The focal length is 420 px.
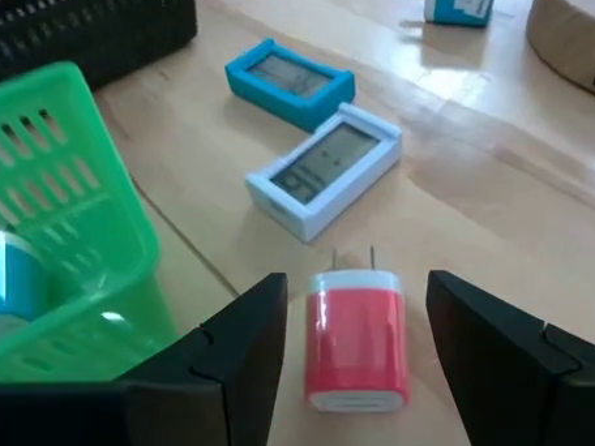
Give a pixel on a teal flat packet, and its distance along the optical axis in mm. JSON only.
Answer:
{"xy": [290, 84], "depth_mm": 219}

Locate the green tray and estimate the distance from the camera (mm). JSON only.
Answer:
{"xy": [16, 159], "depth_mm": 171}

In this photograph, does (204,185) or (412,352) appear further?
(204,185)

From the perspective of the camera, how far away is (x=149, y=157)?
0.22 m

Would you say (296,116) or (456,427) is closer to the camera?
(456,427)

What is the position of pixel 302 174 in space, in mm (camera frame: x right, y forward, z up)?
(2, 179, 21)

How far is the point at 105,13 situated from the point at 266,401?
22.4 cm

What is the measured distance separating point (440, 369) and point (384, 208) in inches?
2.74

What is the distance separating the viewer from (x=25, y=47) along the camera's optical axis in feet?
0.70

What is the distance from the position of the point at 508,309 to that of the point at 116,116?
229 millimetres

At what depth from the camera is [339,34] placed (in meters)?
0.26

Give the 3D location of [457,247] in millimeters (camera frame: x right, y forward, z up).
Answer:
(62, 161, -9)

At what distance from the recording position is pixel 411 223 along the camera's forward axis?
17.0 cm

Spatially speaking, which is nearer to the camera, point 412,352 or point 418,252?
point 412,352

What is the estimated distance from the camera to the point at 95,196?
19.9cm

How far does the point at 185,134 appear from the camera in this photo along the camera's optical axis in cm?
22.4

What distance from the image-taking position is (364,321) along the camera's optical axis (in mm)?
119

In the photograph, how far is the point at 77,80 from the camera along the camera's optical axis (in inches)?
6.37

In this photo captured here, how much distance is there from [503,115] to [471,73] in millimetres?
37

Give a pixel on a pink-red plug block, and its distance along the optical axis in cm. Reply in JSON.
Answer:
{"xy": [358, 351], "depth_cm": 11.5}
